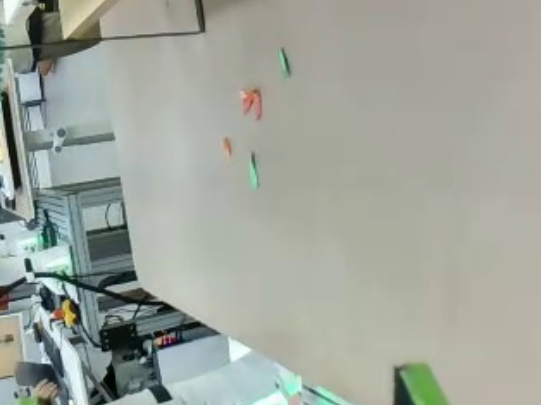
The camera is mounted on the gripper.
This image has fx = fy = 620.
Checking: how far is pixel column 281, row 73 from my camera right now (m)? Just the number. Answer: 0.568
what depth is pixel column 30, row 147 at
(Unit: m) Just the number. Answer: 2.363
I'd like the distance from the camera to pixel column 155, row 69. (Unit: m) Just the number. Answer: 0.833
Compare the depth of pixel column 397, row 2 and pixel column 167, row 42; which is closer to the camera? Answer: pixel column 397, row 2
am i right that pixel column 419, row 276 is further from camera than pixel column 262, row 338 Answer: No
